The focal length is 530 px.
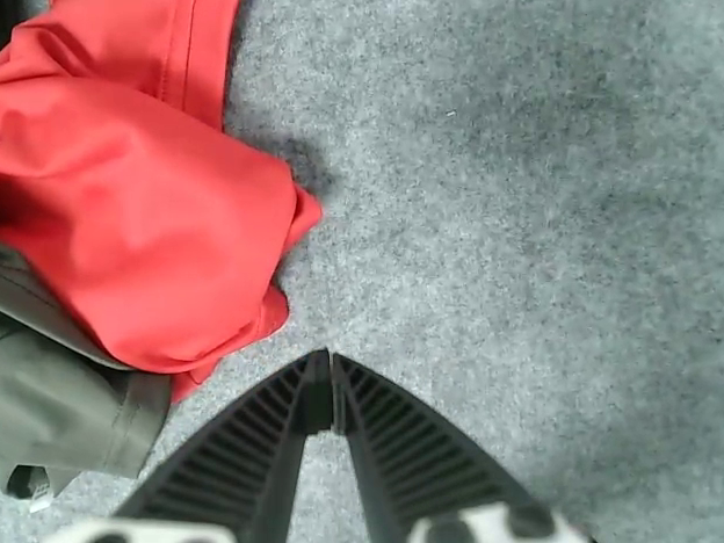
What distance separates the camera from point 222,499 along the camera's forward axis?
8.3 cm

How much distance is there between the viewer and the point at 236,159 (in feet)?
0.567

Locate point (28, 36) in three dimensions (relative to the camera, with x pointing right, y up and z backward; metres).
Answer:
(-0.104, 0.073, -0.163)

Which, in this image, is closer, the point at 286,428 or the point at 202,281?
the point at 286,428

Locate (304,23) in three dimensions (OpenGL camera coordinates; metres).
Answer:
(-0.020, 0.088, -0.187)

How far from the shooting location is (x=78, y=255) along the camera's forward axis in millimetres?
174

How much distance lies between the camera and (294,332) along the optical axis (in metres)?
0.223

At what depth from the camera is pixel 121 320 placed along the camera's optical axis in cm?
17.4

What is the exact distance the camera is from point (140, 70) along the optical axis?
0.606ft

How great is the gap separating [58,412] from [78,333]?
0.031 meters

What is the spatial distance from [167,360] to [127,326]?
2.0cm

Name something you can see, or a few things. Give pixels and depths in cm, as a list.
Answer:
- dark grey shirt [63,403]: 18.1 cm
- red shirt [132,217]: 17.1 cm

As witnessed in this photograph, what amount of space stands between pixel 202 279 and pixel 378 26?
107 millimetres

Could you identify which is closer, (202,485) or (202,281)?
(202,485)

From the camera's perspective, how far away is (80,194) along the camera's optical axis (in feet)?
0.556

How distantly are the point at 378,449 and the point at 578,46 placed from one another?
16.2 cm

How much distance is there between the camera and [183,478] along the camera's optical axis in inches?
3.38

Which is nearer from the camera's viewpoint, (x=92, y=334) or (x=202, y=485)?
(x=202, y=485)
